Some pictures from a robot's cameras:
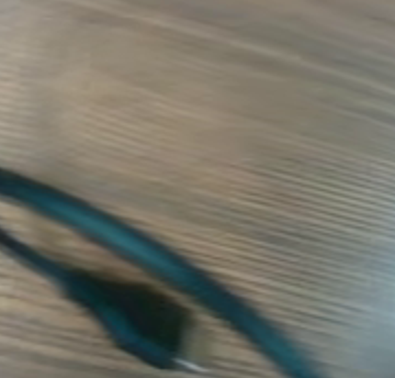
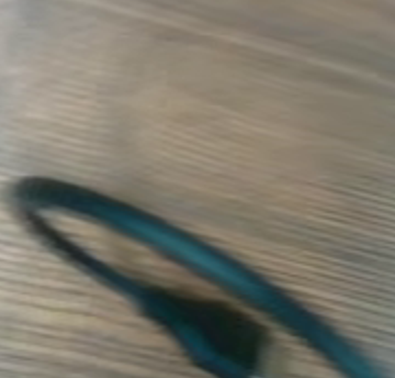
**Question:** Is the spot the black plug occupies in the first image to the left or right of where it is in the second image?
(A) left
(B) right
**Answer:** (A)

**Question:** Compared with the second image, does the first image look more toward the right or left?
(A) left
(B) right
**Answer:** (B)

